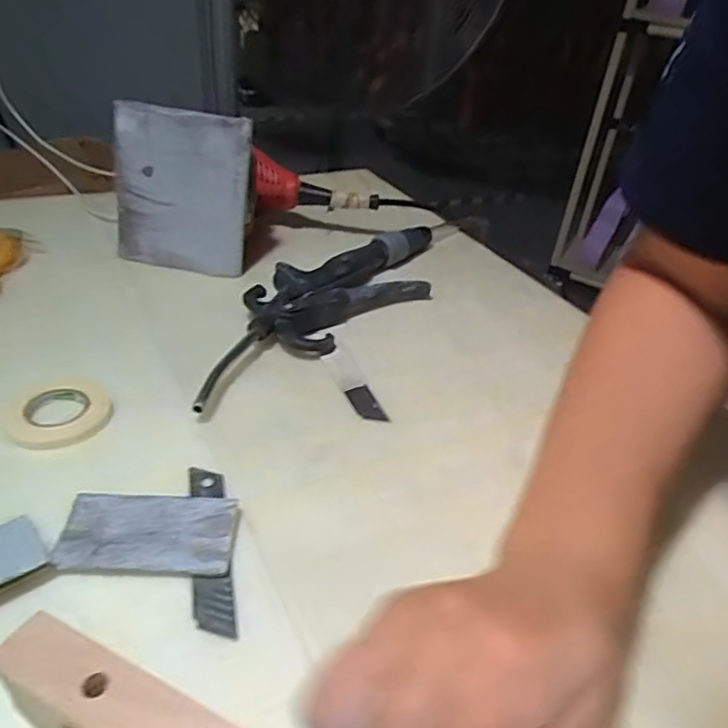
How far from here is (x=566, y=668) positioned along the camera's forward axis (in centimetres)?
17.2

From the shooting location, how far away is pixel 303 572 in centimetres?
28.6

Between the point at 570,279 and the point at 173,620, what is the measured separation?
180.7 cm

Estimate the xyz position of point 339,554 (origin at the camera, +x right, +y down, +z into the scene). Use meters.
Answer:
(-0.012, 0.091, 0.296)

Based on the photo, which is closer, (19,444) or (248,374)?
(19,444)

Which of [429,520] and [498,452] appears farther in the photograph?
[498,452]

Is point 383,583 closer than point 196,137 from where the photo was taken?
Yes

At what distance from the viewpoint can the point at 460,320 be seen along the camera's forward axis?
1.617ft

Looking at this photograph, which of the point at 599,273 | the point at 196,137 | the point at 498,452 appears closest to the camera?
the point at 498,452

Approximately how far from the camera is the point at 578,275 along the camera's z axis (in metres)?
1.875

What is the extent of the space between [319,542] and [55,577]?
0.118m

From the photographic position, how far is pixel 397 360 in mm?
443

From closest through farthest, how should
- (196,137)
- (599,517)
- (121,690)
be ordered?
(121,690) < (599,517) < (196,137)

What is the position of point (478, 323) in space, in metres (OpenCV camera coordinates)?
(0.091, -0.032, 0.493)

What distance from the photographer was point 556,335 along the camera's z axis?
1.577 ft

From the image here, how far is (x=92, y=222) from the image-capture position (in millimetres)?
586

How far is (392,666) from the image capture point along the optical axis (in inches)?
7.12

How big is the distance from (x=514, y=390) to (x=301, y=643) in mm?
228

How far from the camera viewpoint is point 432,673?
0.167 meters

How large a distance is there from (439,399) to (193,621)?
20.7 centimetres

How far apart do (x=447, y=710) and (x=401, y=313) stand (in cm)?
36.2

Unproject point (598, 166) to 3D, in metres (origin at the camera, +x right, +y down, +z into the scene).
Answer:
(0.677, -0.570, 1.790)

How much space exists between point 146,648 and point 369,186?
2.008 ft
